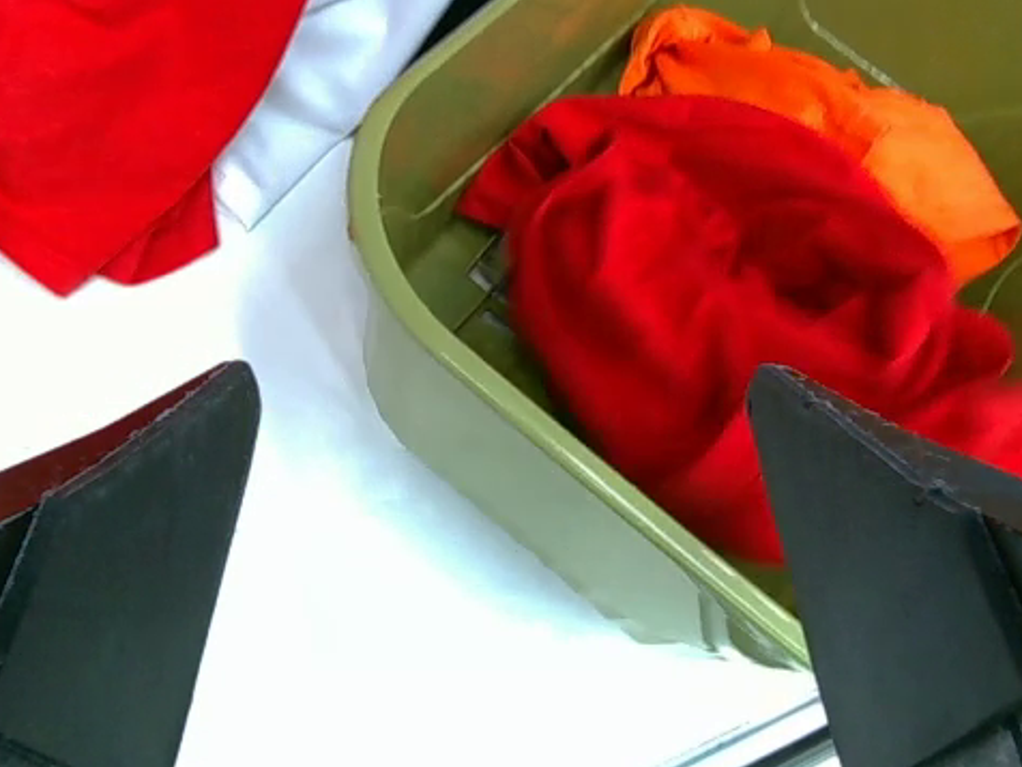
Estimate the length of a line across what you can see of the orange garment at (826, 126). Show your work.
True size ~ 21.6 cm
Edges: (643, 23), (1019, 234)
Size in the image = sqrt((1019 - 643)**2 + (234 - 23)**2) = 431 px
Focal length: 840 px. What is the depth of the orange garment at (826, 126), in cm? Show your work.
Distance from the camera = focal length * true size / size in the image = 840 * 21.6 / 431 = 42.1 cm
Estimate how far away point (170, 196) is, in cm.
38.2
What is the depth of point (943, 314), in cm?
32.9
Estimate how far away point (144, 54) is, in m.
0.363
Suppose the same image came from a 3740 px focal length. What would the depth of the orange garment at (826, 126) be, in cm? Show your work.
Distance from the camera = focal length * true size / size in the image = 3740 * 21.6 / 431 = 187.4 cm
